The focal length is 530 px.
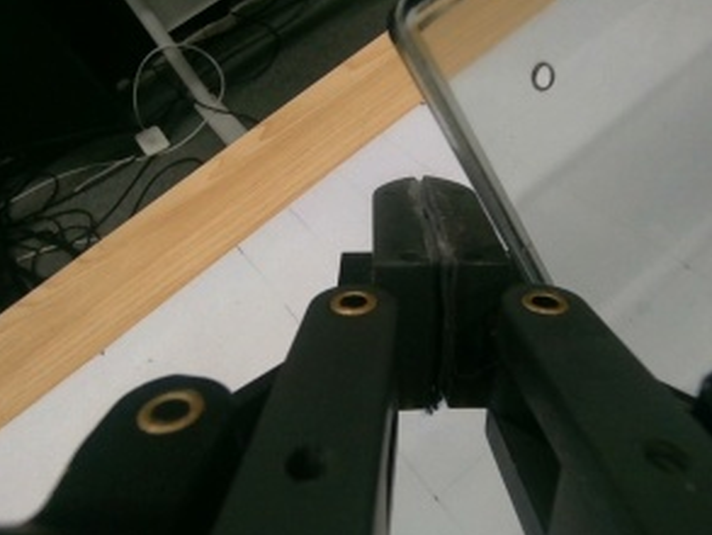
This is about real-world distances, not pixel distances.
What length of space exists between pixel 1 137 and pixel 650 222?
1741mm

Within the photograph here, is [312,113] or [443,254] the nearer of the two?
[443,254]

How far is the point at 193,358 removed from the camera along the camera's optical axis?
0.24 meters

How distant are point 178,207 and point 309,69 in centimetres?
134.2

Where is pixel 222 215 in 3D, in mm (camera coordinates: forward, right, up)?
(307, -76, 30)

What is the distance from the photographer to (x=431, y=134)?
0.858 feet

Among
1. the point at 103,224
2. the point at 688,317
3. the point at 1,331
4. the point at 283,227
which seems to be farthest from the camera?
the point at 103,224

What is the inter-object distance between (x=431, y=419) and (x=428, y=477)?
0.064 ft

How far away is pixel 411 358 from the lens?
0.09 metres

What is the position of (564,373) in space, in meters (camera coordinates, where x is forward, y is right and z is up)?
(0.064, 0.026, -0.013)

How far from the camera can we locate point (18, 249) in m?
1.53

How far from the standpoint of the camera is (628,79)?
23.8 centimetres

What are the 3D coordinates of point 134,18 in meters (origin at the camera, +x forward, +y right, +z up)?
(1.349, -0.554, 0.627)

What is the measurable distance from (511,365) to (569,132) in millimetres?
189

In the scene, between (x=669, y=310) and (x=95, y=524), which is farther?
(x=669, y=310)

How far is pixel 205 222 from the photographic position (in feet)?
1.01

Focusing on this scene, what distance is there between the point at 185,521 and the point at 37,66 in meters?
1.57

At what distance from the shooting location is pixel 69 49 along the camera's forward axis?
4.222 feet

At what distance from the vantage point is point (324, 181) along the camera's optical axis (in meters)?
0.27

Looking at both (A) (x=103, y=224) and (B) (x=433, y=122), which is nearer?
(B) (x=433, y=122)

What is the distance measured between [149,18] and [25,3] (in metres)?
0.26

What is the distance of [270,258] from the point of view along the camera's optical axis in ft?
0.83

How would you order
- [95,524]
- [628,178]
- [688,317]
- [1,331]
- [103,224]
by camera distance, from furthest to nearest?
1. [103,224]
2. [1,331]
3. [628,178]
4. [688,317]
5. [95,524]
